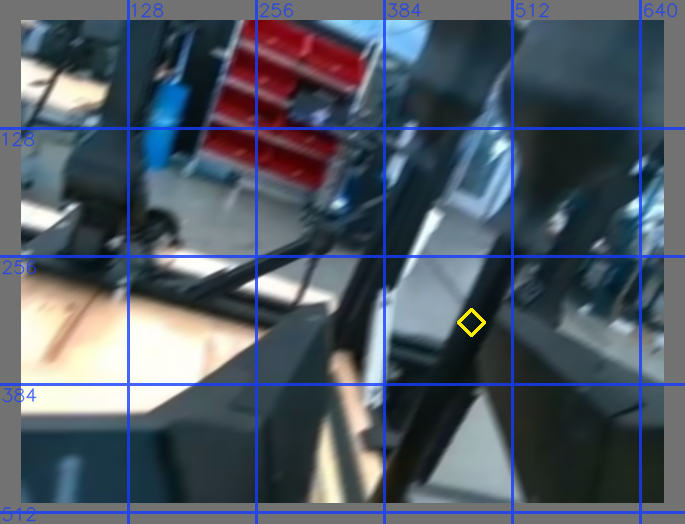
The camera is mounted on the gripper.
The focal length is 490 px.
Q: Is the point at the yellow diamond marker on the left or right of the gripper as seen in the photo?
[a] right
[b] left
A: [a]
